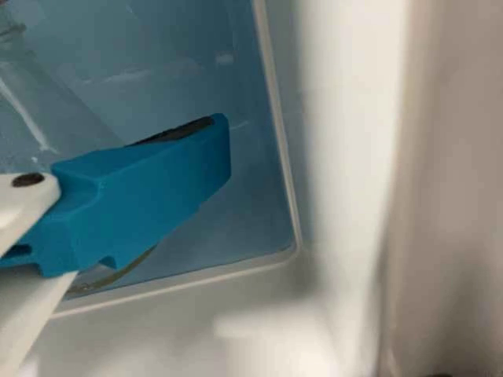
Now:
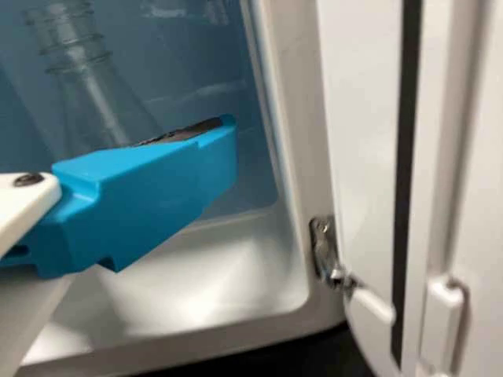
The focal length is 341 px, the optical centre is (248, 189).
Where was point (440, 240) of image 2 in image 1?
out of view
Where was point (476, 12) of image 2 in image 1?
out of view
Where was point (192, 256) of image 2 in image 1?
[180, 339]
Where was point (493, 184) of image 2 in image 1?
out of view
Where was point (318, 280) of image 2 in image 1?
out of view
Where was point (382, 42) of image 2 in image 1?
out of view
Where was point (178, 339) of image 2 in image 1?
out of view
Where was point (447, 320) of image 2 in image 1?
out of view
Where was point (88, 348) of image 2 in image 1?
out of view
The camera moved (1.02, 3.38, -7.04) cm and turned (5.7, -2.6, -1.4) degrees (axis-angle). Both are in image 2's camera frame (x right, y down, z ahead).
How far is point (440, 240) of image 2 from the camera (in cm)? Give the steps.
Match in image 1: out of view, so can't triangulate
Depth ≈ 8.8 cm
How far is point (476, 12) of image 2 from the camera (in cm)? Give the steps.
Match in image 1: out of view, so can't triangulate
Depth ≈ 6.1 cm
